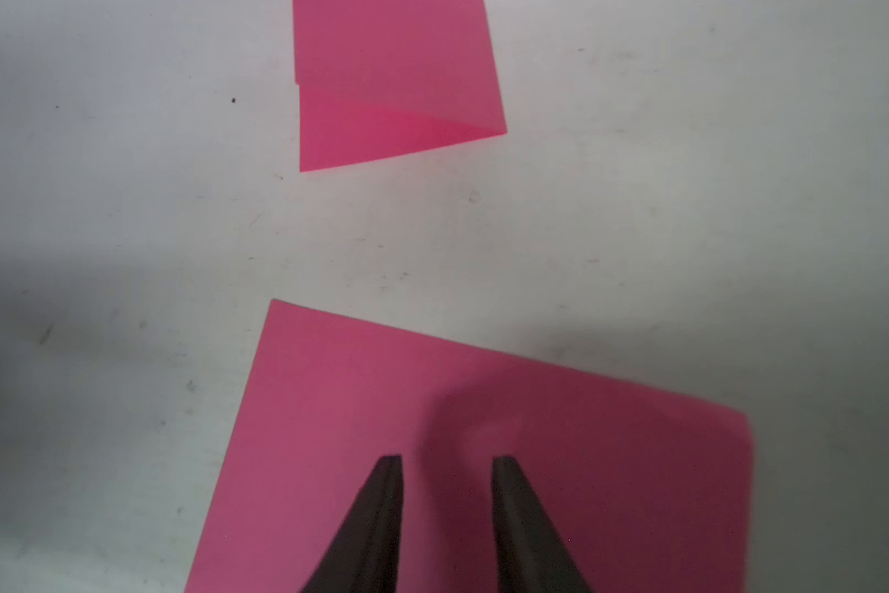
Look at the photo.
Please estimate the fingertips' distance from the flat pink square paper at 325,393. 1.9 in away.
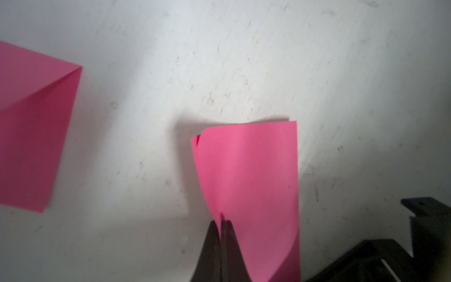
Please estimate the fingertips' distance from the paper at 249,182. 1.2 in away.
